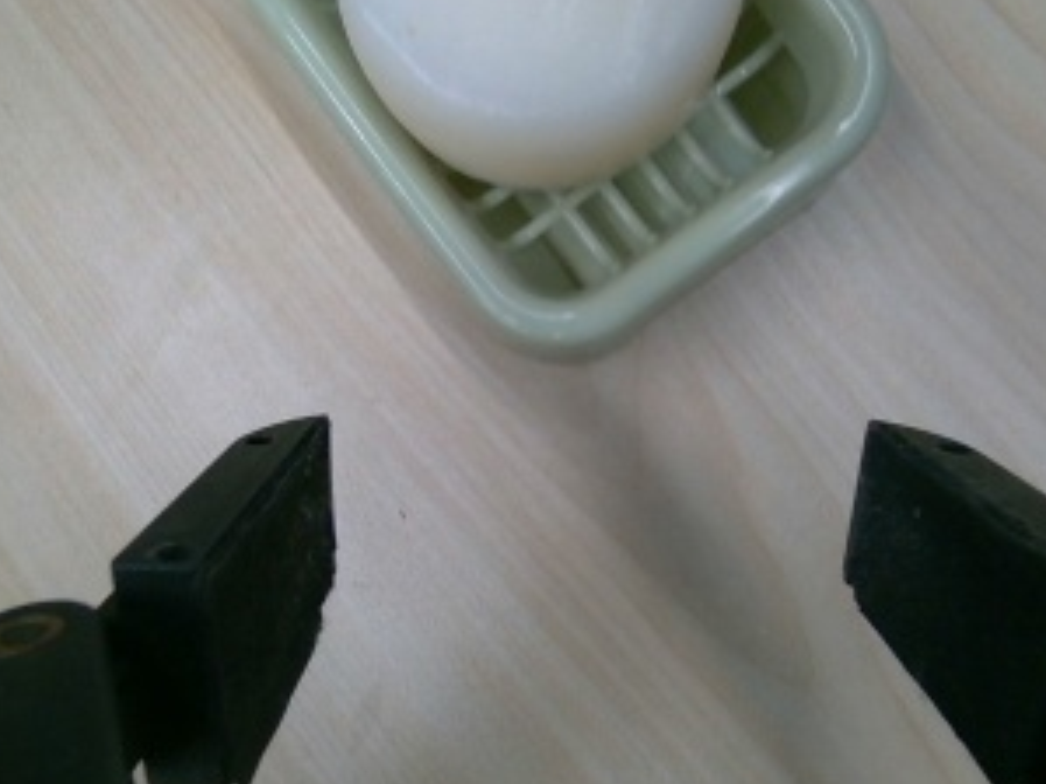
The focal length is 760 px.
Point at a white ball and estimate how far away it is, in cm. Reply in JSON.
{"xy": [540, 82], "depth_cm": 11.4}
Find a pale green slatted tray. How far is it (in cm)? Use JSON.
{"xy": [571, 260], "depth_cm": 15.7}
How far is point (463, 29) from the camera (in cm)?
11.3
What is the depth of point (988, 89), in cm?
15.5
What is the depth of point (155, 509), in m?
0.173
